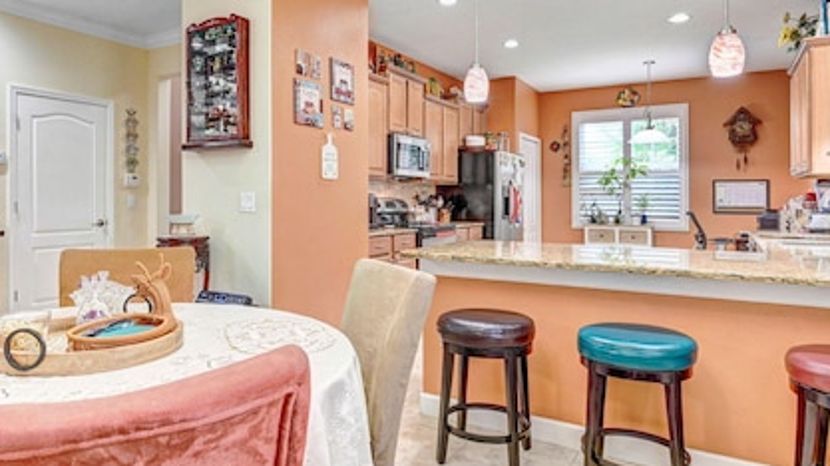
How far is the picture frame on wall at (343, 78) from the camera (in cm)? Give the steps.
Endpoints: (341, 60), (341, 103)
Physical size ≈ 29.5 cm
Size in the image = 103 - 60 = 43 px
Focal length ≈ 560 px
Distance from the camera = focal length * physical size / size in the image = 560 * 29.5 / 43 = 384.2 cm
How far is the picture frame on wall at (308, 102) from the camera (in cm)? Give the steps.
Endpoints: (309, 79), (308, 126)
Physical size ≈ 29.2 cm
Size in the image = sqrt((309 - 308)^2 + (126 - 79)^2) = 47 px
Distance from the camera = focal length * physical size / size in the image = 560 * 29.2 / 47 = 347.9 cm
